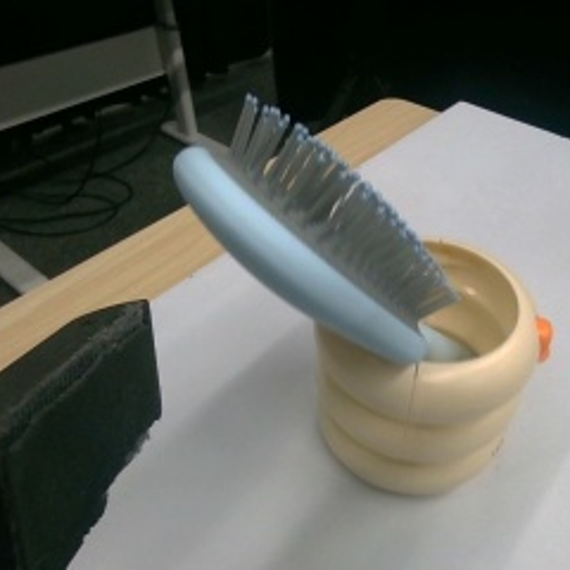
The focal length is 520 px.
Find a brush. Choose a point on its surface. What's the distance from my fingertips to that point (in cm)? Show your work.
Where the fingertips would meet: pixel (407, 319), depth ≈ 11.4 cm
Brush: pixel (302, 219), depth ≈ 13.4 cm
Ahead = object depth - fingertip depth = 13.4 - 11.4 = 2.0 cm
Right of the fingertips ≈ -2.5 cm
Down from the fingertips ≈ -2.4 cm
Total distance = sqrt(ahead^2 + right^2 + down^2) = sqrt(2.0^2 + (-2.5)^2 + (-2.4)^2) = 4.0 cm
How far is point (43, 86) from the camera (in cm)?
139.2
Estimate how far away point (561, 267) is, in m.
0.400
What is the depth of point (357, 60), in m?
1.492
